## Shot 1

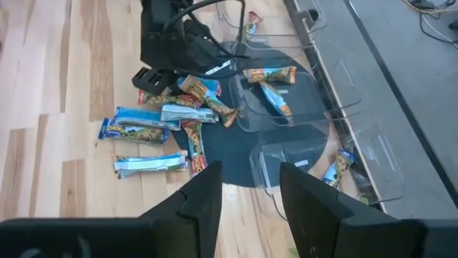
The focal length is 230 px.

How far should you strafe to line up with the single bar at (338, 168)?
right by 21.9 centimeters
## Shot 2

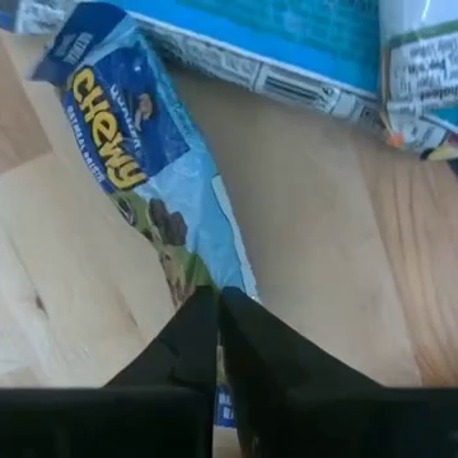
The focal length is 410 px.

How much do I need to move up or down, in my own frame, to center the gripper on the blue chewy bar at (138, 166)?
up by 3.6 centimeters
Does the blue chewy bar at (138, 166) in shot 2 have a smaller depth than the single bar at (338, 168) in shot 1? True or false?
true
